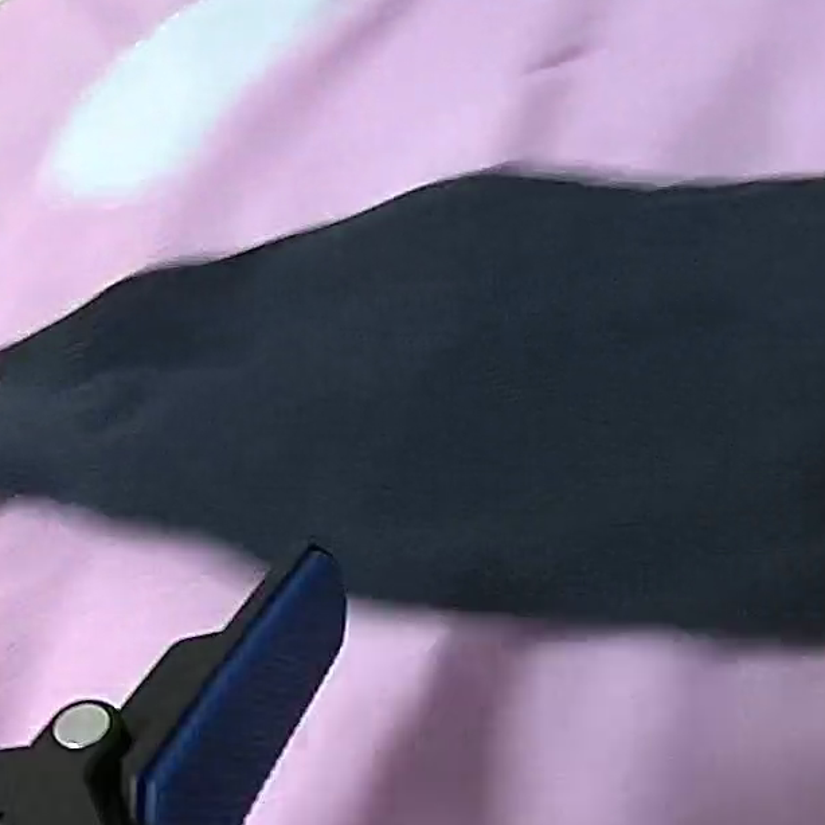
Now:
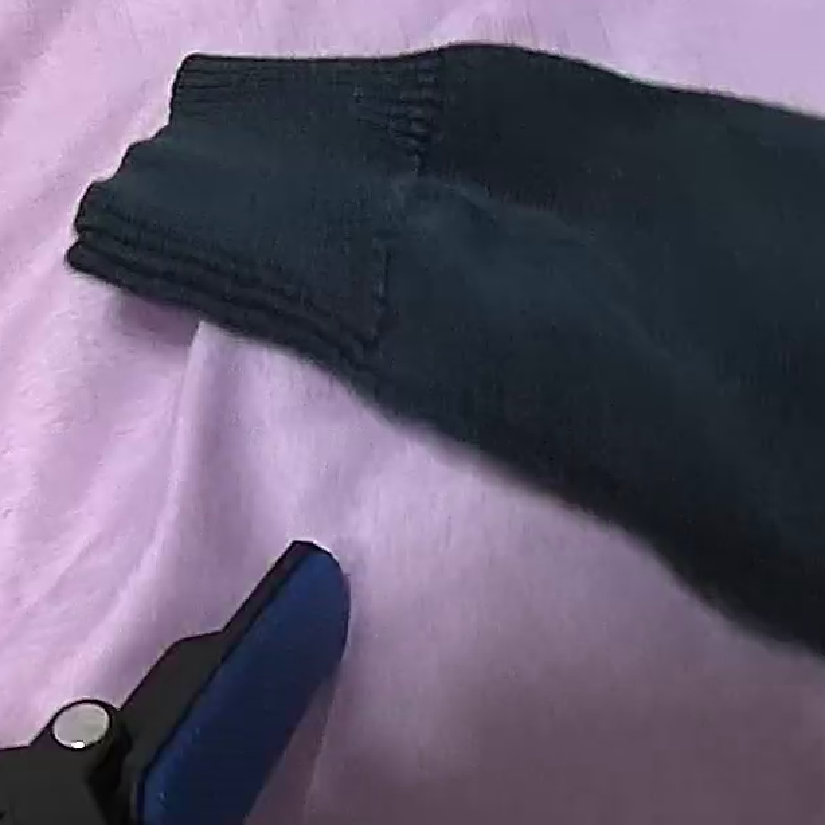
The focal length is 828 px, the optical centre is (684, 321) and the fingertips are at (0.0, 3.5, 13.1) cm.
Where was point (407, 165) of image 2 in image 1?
[83, 374]
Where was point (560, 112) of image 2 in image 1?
[174, 297]
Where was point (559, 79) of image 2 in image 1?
[176, 275]
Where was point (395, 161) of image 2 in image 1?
[78, 374]
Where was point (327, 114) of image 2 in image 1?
[51, 358]
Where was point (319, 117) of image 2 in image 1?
[46, 362]
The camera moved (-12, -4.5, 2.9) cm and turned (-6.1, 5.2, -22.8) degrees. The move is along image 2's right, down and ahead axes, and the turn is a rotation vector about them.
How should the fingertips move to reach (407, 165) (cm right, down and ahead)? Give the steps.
In image 1: (83, 374)
Lens distortion: too large to triangulate
Depth by eye ≈ 13.6 cm
Right of the camera ≈ -4.8 cm
Down from the camera ≈ -2.7 cm
Offset = (right, down, depth) - fingertips = (-4.8, -2.7, 13.6) - (0.0, 3.5, 13.1) = (-4.8, -6.2, 0.5) cm
If I closed now, would that point be between the fingertips? no
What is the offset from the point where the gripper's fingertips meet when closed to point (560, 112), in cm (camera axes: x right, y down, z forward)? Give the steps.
In image 1: (174, 297)
Lens distortion: too large to triangulate
Depth by eye ≈ 15.4 cm
Right of the camera = (x - centre x) * depth / focal length = (560 - 684) * 15.4 / 828 = -2.3 cm
Down from the camera = (y - centre y) * depth / focal length = (112 - 321) * 15.4 / 828 = -3.9 cm
Offset = (right, down, depth) - fingertips = (-2.3, -3.9, 15.4) - (0.0, 3.5, 13.1) = (-2.3, -7.4, 2.3) cm
If I closed now, would that point be between the fingertips? no
